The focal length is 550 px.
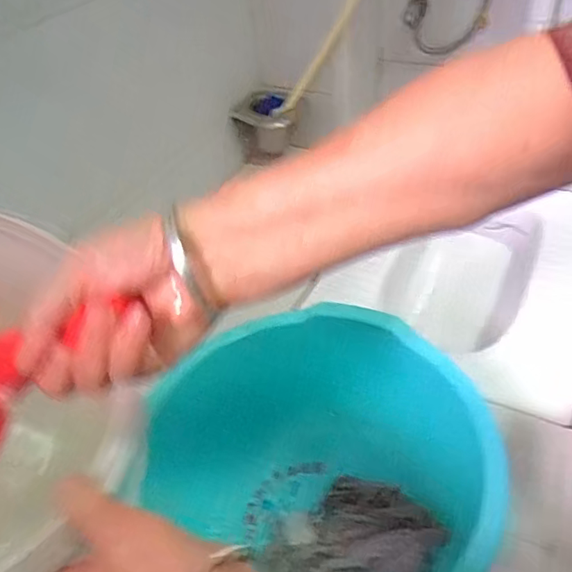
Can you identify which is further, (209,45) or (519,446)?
(209,45)

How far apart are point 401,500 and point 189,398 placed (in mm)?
256

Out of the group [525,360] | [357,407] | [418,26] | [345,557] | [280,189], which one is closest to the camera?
[280,189]

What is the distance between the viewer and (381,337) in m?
0.602

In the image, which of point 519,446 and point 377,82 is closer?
point 519,446

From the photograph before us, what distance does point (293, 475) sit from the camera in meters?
0.642

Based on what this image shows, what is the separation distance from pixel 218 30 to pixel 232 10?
0.154 feet

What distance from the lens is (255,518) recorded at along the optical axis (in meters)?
0.617

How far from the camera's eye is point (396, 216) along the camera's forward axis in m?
0.271

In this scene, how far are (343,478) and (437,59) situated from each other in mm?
980

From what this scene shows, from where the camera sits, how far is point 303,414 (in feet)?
2.120

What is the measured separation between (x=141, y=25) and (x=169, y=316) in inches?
38.52

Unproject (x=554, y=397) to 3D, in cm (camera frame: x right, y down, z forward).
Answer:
(36.8, 15.2, 74.8)

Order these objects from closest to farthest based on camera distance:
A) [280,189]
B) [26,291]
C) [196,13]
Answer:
[280,189], [26,291], [196,13]

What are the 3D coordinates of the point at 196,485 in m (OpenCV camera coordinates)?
(-0.103, 0.230, 0.633)

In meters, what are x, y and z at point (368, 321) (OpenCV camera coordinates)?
(0.091, 0.039, 0.603)

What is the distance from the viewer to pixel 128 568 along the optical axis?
0.929 ft

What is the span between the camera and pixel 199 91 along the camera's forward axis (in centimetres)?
117.2

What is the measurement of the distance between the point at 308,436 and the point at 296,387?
0.063 metres

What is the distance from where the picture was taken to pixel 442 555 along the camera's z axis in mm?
529

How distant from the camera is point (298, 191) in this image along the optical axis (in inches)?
10.39

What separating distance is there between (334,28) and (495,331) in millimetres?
677

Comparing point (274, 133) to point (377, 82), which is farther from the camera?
point (377, 82)
